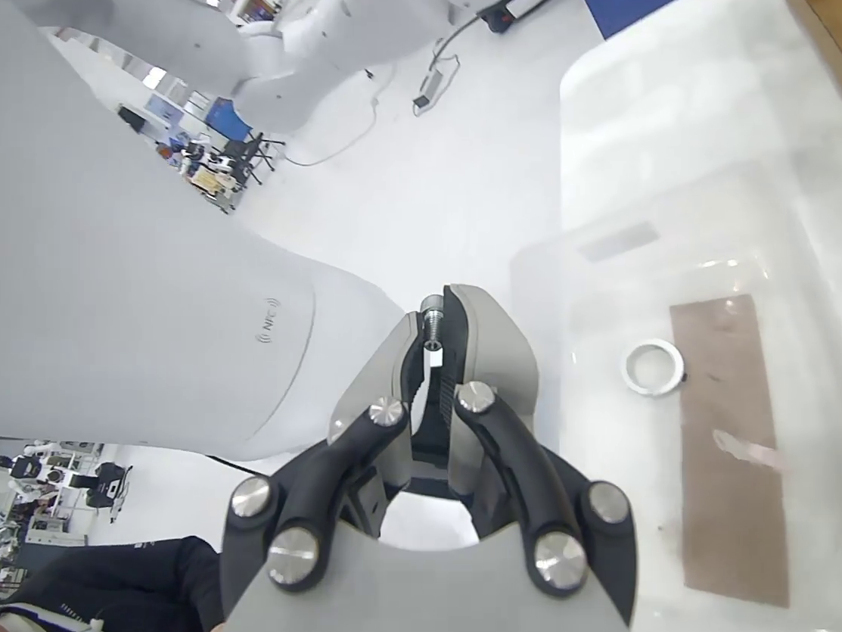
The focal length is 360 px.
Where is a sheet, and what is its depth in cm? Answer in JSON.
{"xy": [731, 524], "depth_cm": 23.9}
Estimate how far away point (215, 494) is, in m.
2.555
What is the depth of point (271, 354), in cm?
30.5
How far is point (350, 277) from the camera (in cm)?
39.0
